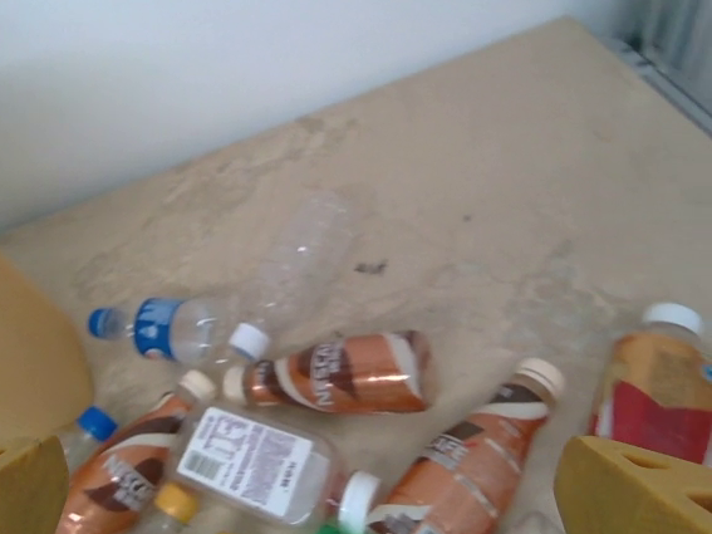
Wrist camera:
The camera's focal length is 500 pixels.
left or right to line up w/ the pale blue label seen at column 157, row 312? Left
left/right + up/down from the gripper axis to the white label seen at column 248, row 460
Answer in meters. 0.045 meters to the left, 0.198 meters down
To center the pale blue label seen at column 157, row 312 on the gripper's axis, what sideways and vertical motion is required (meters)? 0.135 meters to the left, 0.145 meters down
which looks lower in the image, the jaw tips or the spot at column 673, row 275 The jaw tips
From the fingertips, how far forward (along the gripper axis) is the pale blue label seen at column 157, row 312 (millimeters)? About 301 millimeters
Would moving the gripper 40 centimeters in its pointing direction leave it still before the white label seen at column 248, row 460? No
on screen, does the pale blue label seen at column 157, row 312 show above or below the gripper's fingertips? Above
